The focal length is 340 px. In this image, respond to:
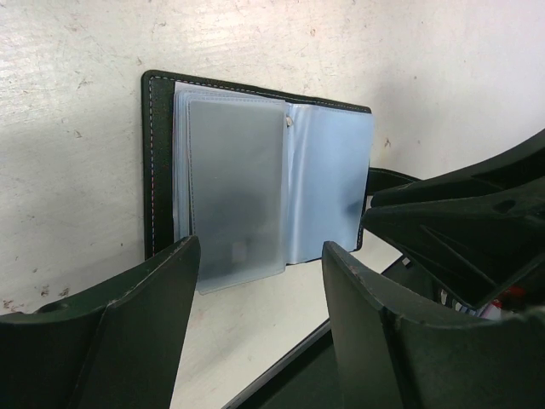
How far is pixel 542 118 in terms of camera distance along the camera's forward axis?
19.16 inches

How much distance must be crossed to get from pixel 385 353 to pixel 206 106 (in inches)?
5.16

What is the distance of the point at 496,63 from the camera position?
1.175ft

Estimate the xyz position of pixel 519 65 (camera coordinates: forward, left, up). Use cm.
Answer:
(39.7, -29.9, 17.2)

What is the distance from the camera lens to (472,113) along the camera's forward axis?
0.341m

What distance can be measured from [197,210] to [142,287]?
0.238ft

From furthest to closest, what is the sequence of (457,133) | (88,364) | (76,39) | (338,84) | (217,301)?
(457,133)
(338,84)
(217,301)
(76,39)
(88,364)

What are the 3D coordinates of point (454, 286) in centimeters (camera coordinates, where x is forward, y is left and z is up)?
(19.0, -10.5, -4.5)

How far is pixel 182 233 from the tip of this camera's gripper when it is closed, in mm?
37

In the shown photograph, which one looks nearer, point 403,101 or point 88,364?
point 88,364

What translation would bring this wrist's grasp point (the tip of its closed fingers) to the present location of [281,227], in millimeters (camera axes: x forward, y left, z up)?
(42, -11, 6)

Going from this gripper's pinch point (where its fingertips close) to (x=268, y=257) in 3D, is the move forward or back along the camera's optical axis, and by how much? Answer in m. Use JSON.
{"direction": "forward", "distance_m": 0.039}

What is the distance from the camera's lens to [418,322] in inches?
2.31

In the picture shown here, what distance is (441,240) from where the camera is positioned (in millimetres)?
186

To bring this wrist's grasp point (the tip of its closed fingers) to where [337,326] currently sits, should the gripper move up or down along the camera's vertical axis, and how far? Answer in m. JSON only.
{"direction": "down", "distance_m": 0.024}

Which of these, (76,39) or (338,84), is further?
(338,84)

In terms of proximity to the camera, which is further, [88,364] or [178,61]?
[178,61]

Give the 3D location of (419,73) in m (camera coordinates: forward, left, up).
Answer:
(0.270, -0.121, 0.109)

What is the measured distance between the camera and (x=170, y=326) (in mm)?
111

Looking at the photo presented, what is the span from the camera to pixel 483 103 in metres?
0.354

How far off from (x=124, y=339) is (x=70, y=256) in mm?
78

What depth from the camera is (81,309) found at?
0.071 meters

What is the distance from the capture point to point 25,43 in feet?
0.383

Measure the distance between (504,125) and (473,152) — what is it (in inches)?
3.36

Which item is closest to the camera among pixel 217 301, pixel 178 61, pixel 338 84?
pixel 178 61

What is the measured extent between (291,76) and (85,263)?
0.144 metres
